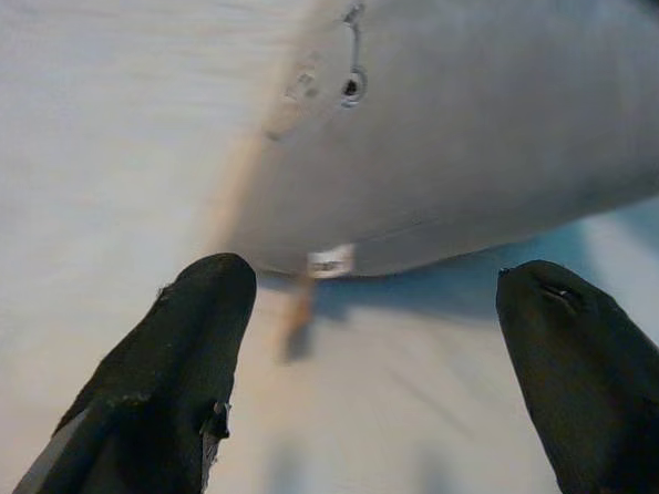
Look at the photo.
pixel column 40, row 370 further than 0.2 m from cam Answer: Yep
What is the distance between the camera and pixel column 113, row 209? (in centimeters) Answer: 34.5 cm
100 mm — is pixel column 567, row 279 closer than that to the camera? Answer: Yep
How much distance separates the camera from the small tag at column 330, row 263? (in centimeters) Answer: 23.3 cm
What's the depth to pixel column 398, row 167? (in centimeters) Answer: 20.6 cm
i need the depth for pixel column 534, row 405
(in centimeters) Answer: 8.4 cm
